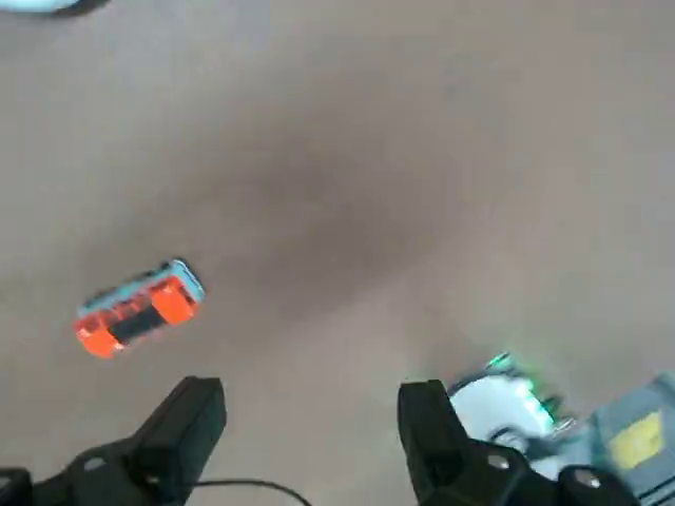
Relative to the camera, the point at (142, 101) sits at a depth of 14.1 in.
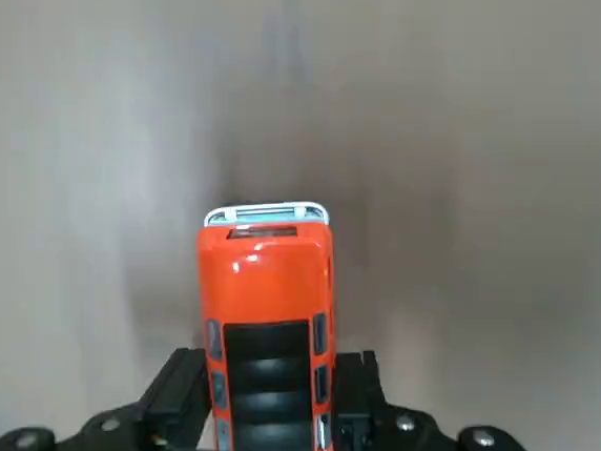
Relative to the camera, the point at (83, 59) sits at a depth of 6.2 in.
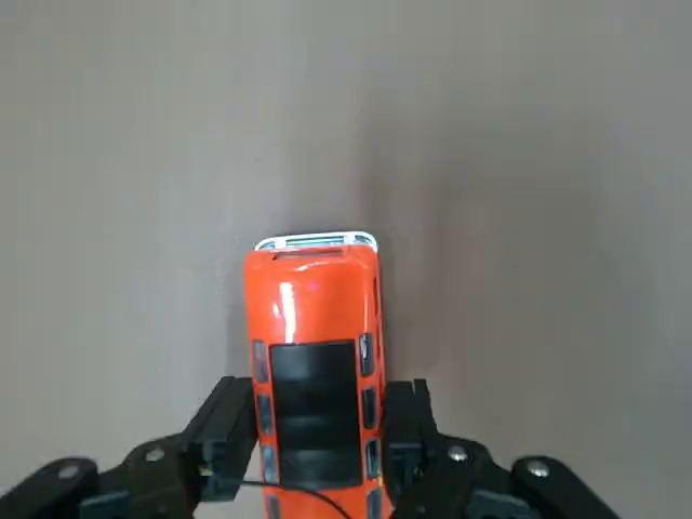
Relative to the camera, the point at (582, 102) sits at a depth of 7.0 in.
